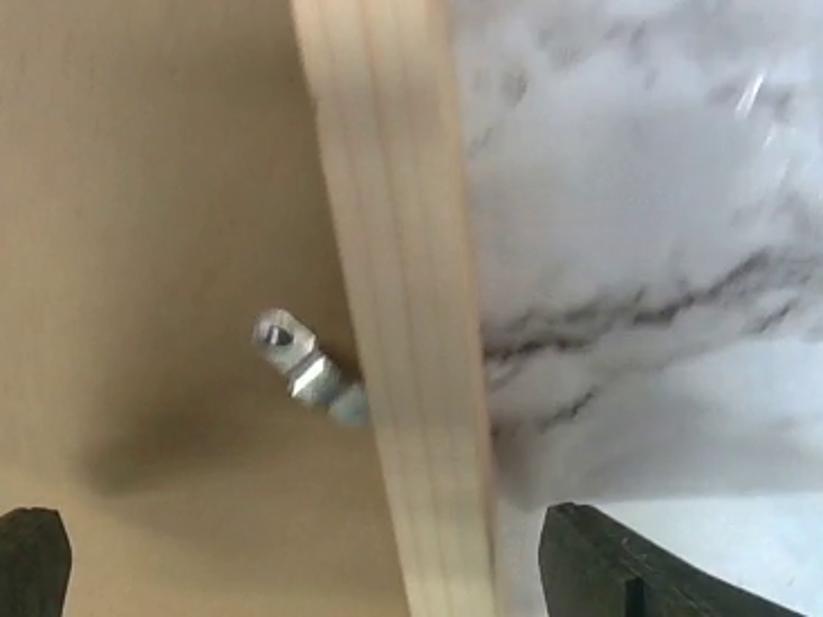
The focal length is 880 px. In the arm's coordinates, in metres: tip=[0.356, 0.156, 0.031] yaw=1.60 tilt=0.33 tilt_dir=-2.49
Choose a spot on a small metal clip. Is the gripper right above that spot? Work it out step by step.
Small metal clip: pixel (319, 384)
Where the gripper would land: (313, 492)
Offset right in the image ≈ 0.002 m
Offset up in the image ≈ 0.023 m
Image right, in the arm's axes = (cos(yaw), sin(yaw)) = (cos(1.60), sin(1.60)) = (-0.029, 1.000)
Image up, in the arm's axes = (-sin(yaw), cos(yaw)) = (-1.000, -0.029)
Move = offset right * image right + offset up * image up = 0.002 * (-0.029, 1.000) + 0.023 * (-1.000, -0.029) = (-0.023, 0.001) m
Goal = tip + move = (0.356, 0.156) + (-0.023, 0.001) = (0.333, 0.157) m
Distance to move = sqrt((-0.023)^2 + 0.001^2) = 0.023 m
Lined up (within 0.02 m)? 0.023 >= 0.02, so no
